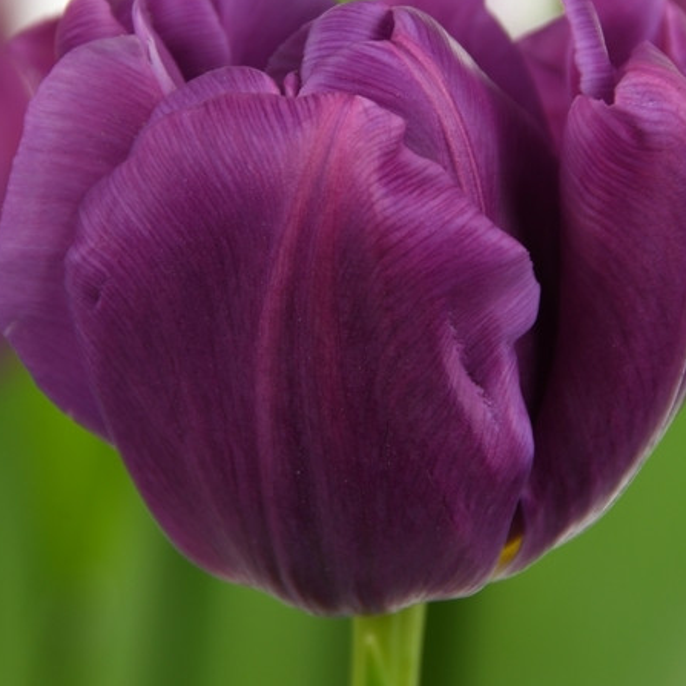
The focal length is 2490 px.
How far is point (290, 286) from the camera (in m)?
0.259
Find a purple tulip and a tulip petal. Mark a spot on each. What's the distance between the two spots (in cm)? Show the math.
Purple tulip: pixel (370, 250), depth: about 25.7 cm
Tulip petal: pixel (307, 352), depth: about 26.2 cm
Gap across the image: about 1.3 cm
Depth gap = 26.2 - 25.7 = 0.5 cm
Distance = sqrt(gap across the image^2 + depth gap^2) = sqrt(1.3^2 + 0.5^2) = 1.4 cm
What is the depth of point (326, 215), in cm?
25.6
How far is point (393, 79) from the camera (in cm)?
26.3
